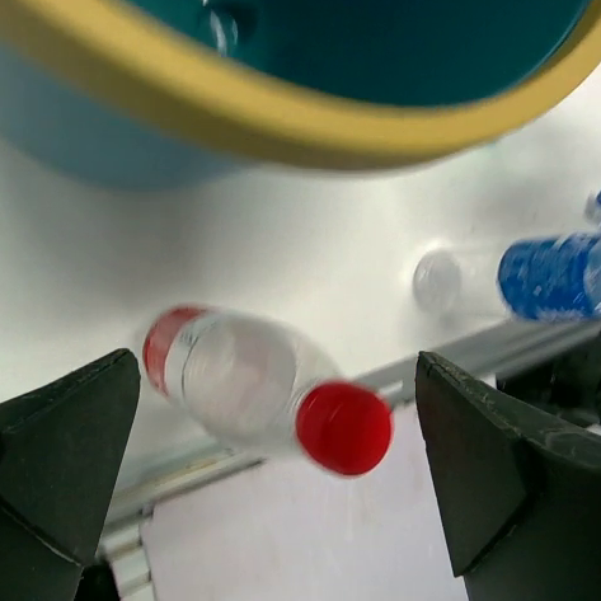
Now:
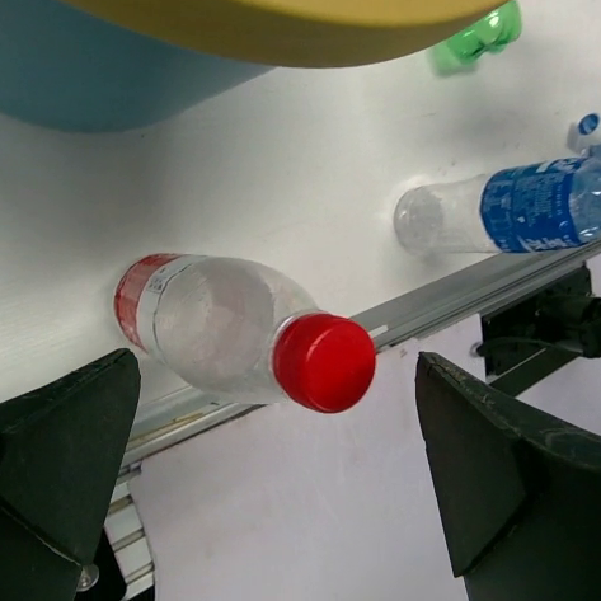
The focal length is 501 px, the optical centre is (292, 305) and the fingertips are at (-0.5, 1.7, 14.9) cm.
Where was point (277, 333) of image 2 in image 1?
[301, 397]
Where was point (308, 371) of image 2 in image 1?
[328, 435]
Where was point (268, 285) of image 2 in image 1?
[293, 349]
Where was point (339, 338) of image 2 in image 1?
[359, 408]
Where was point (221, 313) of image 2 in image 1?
[246, 370]
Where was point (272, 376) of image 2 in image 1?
[294, 435]
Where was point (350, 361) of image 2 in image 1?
[369, 430]
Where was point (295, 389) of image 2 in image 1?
[315, 449]
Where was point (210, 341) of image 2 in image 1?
[234, 395]
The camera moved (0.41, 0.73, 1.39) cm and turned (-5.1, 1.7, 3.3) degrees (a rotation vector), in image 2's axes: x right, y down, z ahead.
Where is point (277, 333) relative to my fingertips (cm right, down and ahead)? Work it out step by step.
Same point in image 1: (301, 397)
Lens distortion: small
Without the rotation = (301, 397) rotated by (5.1, -1.7, -3.3) degrees = (290, 351)
Shift in y = 351 - 333 = 18 px
Pixels from centre = 351 - 305 = 46 px
Depth = (focal length * move down - pixels from centre * move ahead) / shift = (501 * 0.73 - 46 * 1.39) / 18 = (365.73 - 63.94) / 18 = 301.79 / 18 = 16.8 cm
Right of the camera = (x - centre x) * depth / focal length = (277 - 292) * 16.8 / 501 = -0.5 cm
Down from the camera = (y - centre y) * depth / focal length = (333 - 305) * 16.8 / 501 = 0.9 cm
Offset = (right, down, depth) - fingertips = (-0.5, 0.9, 16.8) - (-0.5, 1.7, 14.9) = (0.0, -0.8, 1.9) cm
Is that point where the fingertips would close? no
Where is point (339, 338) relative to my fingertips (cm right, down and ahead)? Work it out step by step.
Same point in image 1: (359, 408)
Lens distortion: small
Without the rotation = (359, 408) rotated by (5.1, -1.7, -3.3) degrees = (348, 358)
Shift in y = 358 - 338 = 20 px
Pixels from centre = 358 - 305 = 53 px
Depth = (focal length * move down - pixels from centre * move ahead) / shift = (501 * 0.73 - 53 * 1.39) / 20 = (365.73 - 73.67) / 20 = 292.06 / 20 = 14.6 cm
Right of the camera = (x - centre x) * depth / focal length = (339 - 292) * 14.6 / 501 = 1.4 cm
Down from the camera = (y - centre y) * depth / focal length = (338 - 305) * 14.6 / 501 = 1.0 cm
Offset = (right, down, depth) - fingertips = (1.4, 1.0, 14.6) - (-0.5, 1.7, 14.9) = (1.9, -0.7, -0.3) cm
Is that point where the fingertips would close? yes
